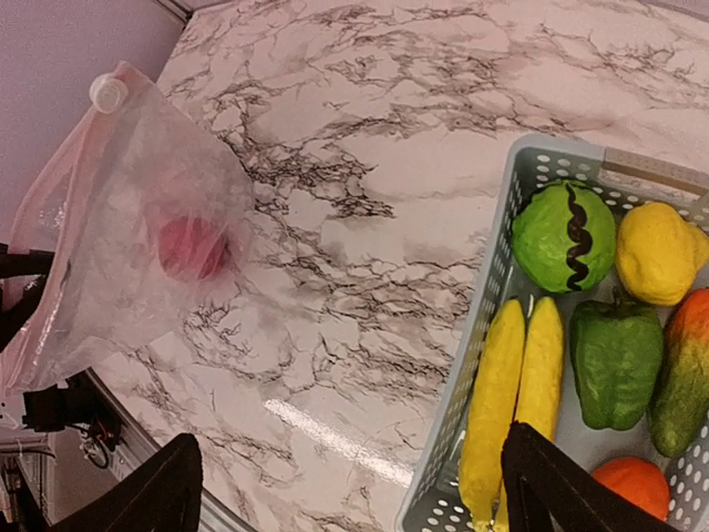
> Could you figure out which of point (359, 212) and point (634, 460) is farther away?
point (359, 212)
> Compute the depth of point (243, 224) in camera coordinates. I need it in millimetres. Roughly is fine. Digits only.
436
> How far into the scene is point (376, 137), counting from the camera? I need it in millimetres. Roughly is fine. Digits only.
376
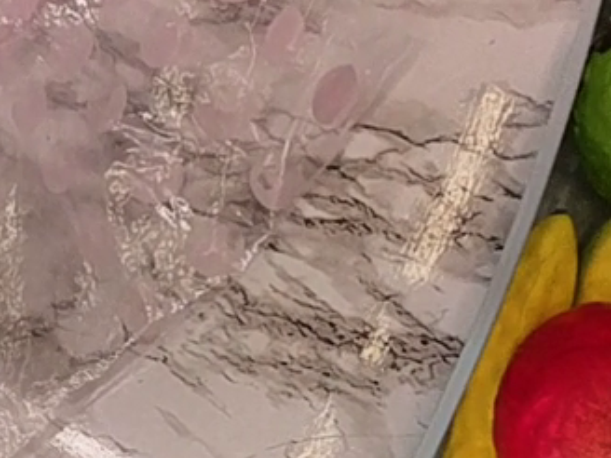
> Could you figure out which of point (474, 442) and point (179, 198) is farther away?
point (179, 198)
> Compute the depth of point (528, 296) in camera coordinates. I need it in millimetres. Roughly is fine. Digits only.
232
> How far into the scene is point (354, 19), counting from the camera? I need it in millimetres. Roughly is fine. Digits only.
293
